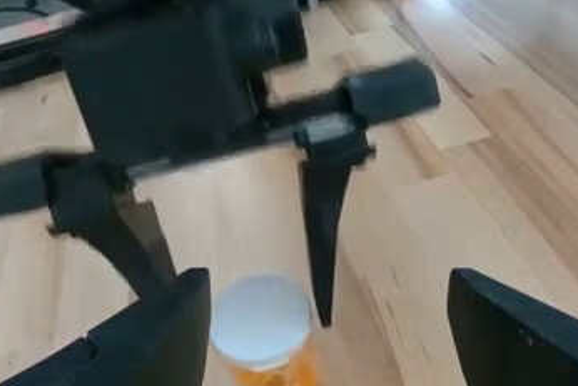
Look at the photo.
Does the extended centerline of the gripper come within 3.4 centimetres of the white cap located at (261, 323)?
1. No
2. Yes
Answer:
1
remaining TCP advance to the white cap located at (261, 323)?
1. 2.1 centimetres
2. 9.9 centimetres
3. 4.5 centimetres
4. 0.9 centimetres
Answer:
2
